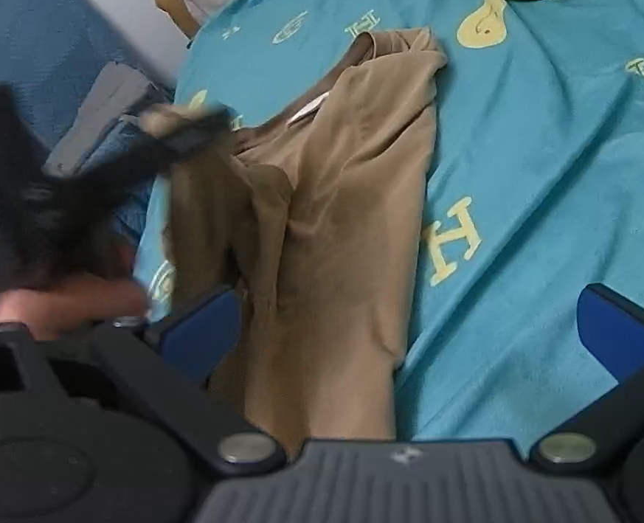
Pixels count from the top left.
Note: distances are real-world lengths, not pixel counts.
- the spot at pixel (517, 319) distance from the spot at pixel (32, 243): 231 mm
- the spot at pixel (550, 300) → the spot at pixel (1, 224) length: 260 mm
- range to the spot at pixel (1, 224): 220 mm
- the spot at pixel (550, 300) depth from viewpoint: 251 mm
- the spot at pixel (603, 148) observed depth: 280 mm
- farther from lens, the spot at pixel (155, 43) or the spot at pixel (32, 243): The spot at pixel (155, 43)
